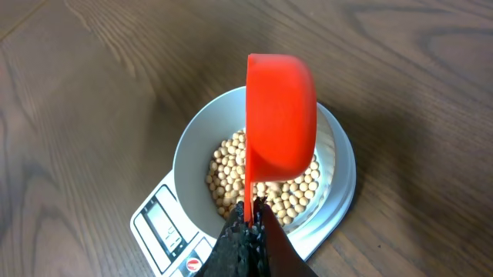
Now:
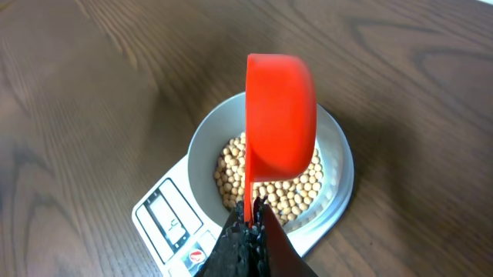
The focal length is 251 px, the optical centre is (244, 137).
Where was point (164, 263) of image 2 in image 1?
[162, 273]
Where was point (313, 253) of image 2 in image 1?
[316, 258]
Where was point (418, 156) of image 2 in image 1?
[428, 147]
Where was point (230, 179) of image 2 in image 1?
[223, 183]
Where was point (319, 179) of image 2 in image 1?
[315, 178]
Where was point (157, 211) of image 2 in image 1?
[154, 219]
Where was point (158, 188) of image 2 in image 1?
[154, 196]
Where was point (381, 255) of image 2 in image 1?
[391, 259]
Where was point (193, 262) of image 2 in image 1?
[190, 271]
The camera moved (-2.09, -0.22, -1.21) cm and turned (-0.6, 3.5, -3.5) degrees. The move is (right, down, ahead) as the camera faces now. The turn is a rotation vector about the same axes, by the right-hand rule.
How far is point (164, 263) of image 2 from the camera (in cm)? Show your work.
In image 1: (162, 273)
Lens distortion: small
With the camera's turn undone = (162, 273) rotated by (0.6, -3.5, 3.5) degrees = (137, 267)
Shift in x = 137 - 164 = -27 px
Pixels from centre = 137 - 244 = -107 px
Depth = (focal length * move right - pixels from centre * move ahead) / shift = (251 * (-2.09) - (-107) * (-1.21)) / (-27) = (-524.59 - 129.47) / (-27) = -654.06 / (-27) = 24.2 cm
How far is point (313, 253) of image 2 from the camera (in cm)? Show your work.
In image 1: (316, 258)
Lens distortion: small
With the camera's turn undone = (316, 258) rotated by (0.6, -3.5, 3.5) degrees = (292, 257)
Shift in x = 292 - 313 = -21 px
Pixels from centre = 292 - 244 = 48 px
Depth = (focal length * move right - pixels from centre * move ahead) / shift = (251 * (-2.09) - 48 * (-1.21)) / (-21) = (-524.59 - (-58.08)) / (-21) = -466.51 / (-21) = 22.2 cm
